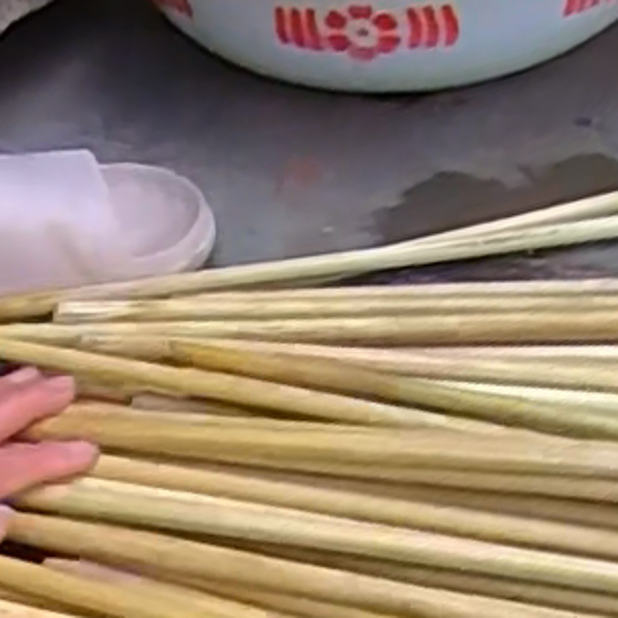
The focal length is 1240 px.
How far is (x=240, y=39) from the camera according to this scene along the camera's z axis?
0.703m

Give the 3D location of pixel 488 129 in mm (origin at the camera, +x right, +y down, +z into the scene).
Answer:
(101, -101, 707)

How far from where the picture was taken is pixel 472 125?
2.338ft

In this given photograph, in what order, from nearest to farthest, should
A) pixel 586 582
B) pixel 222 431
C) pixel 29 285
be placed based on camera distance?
pixel 586 582
pixel 222 431
pixel 29 285

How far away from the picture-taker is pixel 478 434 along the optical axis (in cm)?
47.4

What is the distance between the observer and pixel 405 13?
2.082ft

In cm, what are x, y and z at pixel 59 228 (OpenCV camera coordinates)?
(-11.9, -3.9, 58.9)

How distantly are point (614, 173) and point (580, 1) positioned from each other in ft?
0.311

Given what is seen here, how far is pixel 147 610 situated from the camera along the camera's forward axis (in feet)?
1.476

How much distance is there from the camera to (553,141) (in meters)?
0.696

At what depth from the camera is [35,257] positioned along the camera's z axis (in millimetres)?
585

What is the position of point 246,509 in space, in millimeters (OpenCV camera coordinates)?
(-24, 77, 479)

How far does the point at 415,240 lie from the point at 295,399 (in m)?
0.147

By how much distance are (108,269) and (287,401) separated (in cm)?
13.8

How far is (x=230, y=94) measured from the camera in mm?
734

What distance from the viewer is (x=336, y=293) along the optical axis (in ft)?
1.901

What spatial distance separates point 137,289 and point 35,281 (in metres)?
0.049

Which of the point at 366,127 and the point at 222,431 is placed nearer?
the point at 222,431

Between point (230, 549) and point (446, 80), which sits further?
point (446, 80)

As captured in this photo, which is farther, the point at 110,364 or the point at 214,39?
the point at 214,39

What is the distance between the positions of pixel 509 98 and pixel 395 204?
0.123 m

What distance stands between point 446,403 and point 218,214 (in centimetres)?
18.7

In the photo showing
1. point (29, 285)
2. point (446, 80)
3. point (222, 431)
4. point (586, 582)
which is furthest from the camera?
point (446, 80)
